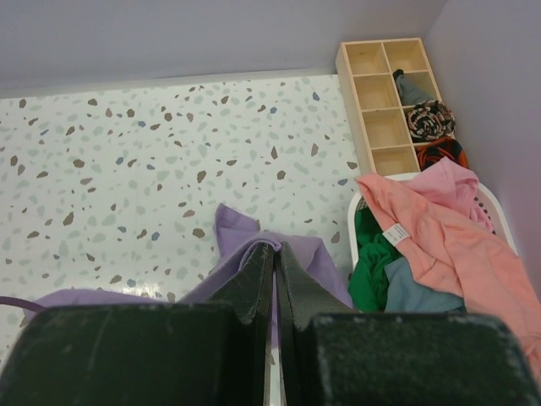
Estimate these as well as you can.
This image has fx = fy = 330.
[request] Need the farther of the surface at x=506, y=157 and the surface at x=202, y=118 from the camera. Return JSON.
[reply] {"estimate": "surface at x=202, y=118"}
[request] Please tell me the depth of the surface at x=307, y=204 as seen from the camera. Measure in inches. Return JSON.
[reply] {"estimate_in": 22.7}
[request] For this image, determine the depth of the surface at x=134, y=134. Measure in inches. Return JSON.
[reply] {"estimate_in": 23.9}
[request] So how far away from us is the surface at x=193, y=131 in this picture, in inches? Return JSON.
[reply] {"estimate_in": 24.1}
[request] Let me know the depth of the surface at x=161, y=83. Measure in inches. Return JSON.
[reply] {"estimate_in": 25.4}
[request] Camera distance of the surface at x=206, y=122, in inches? Return JSON.
[reply] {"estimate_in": 24.4}
